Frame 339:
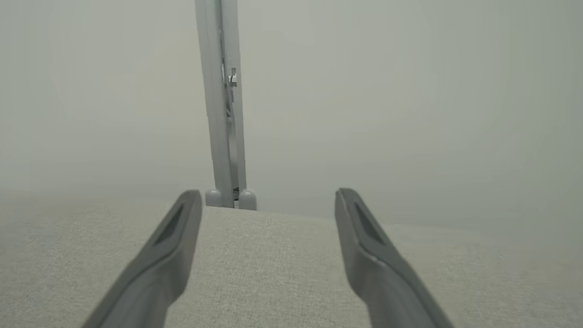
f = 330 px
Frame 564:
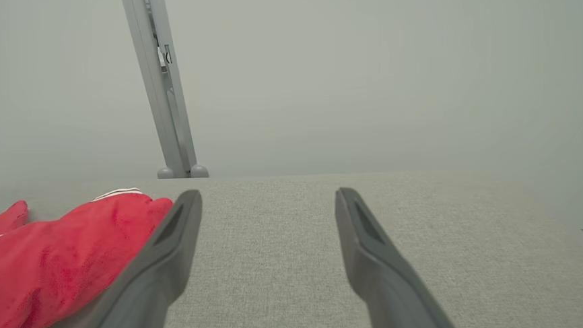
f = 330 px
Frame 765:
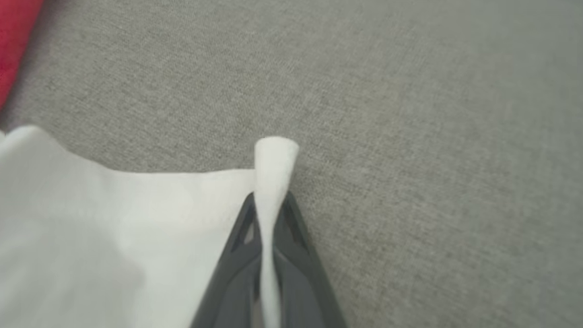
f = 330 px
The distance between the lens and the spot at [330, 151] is 5.2 in.
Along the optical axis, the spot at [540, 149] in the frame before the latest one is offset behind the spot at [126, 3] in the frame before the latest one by 4.9 in.
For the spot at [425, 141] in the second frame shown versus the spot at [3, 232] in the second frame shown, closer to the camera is the spot at [3, 232] in the second frame shown.
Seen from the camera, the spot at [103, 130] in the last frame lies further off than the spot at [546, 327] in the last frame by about 0.8 in.
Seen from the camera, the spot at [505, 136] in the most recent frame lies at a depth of 5.7 in.
